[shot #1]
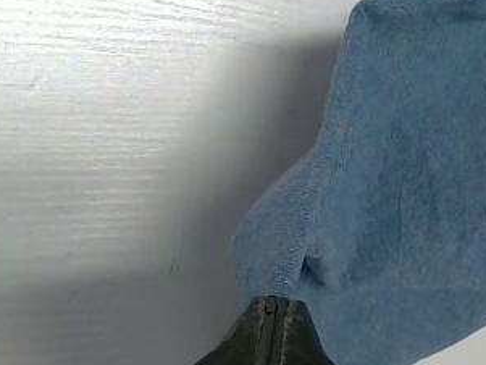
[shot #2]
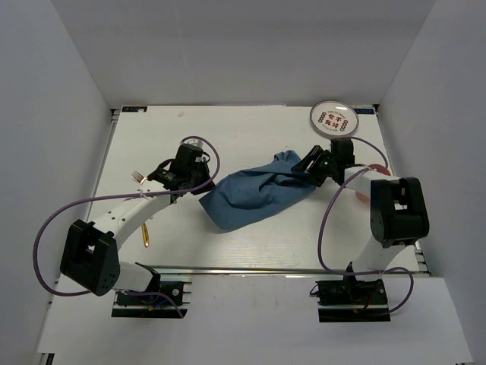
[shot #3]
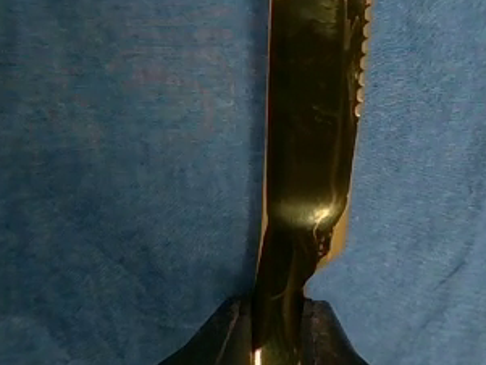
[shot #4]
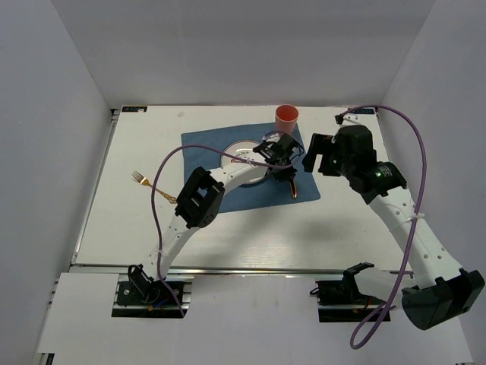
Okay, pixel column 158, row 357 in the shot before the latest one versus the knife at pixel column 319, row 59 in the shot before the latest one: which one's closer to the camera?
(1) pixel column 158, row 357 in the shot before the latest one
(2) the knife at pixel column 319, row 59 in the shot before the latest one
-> 2
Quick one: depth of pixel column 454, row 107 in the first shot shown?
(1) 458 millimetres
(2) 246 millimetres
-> 2
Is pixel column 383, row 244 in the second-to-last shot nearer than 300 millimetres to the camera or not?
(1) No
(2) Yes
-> 2
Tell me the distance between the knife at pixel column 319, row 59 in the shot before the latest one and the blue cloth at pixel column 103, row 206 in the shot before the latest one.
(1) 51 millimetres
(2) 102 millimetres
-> 1
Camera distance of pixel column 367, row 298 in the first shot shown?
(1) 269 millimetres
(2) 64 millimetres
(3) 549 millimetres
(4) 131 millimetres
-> 1
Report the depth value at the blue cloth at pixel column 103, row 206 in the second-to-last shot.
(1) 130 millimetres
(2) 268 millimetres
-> 1
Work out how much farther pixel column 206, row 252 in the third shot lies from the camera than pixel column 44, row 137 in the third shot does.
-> 22 millimetres
